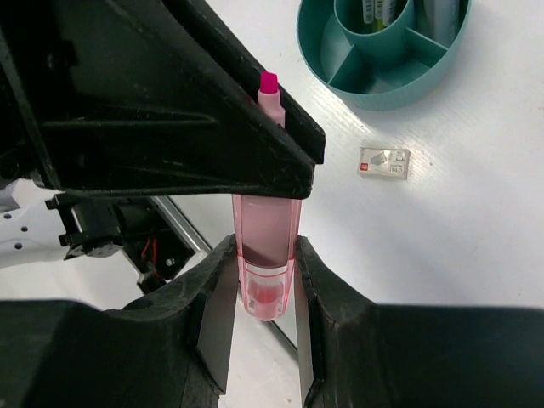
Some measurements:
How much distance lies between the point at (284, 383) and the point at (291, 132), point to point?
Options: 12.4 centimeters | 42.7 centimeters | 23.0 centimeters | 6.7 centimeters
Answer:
42.7 centimeters
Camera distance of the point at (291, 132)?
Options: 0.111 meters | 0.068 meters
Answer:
0.111 meters
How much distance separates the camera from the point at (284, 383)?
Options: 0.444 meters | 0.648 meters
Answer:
0.444 meters
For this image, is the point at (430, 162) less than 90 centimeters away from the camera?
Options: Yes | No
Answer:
Yes
